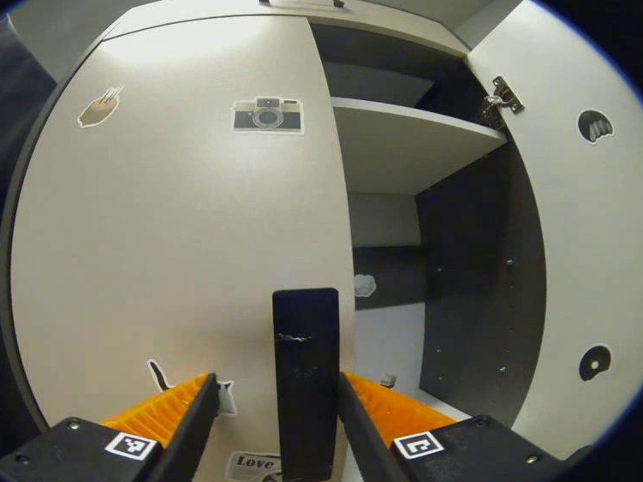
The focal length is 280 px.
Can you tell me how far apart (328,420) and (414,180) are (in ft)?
1.353

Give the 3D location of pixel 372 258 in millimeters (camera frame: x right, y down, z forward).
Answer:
(93, 34, 486)

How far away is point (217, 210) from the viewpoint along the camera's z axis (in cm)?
14.7

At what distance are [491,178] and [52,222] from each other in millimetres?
449

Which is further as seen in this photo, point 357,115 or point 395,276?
point 395,276

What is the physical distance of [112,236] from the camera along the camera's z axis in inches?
5.07

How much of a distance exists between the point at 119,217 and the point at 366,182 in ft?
1.217

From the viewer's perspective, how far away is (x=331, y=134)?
173 millimetres

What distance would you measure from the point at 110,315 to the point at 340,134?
0.888 ft

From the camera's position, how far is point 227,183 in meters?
0.151

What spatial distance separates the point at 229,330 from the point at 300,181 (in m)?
0.107

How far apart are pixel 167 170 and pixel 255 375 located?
0.492 feet

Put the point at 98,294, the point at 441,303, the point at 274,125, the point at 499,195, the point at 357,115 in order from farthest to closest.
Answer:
the point at 441,303 → the point at 499,195 → the point at 357,115 → the point at 274,125 → the point at 98,294

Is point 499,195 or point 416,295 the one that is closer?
point 499,195

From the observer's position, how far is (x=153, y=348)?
12.4cm

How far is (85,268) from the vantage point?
12.1cm

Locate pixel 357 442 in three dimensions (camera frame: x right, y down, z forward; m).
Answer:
(0.020, 0.094, 0.085)

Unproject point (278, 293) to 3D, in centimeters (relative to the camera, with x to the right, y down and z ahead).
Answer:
(-1.8, 2.6, 11.6)

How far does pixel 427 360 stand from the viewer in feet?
1.520

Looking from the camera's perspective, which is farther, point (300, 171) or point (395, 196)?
point (395, 196)

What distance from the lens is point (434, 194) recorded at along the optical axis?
0.451m

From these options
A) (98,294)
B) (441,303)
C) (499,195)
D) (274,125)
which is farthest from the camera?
(441,303)

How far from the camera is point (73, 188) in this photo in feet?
0.411
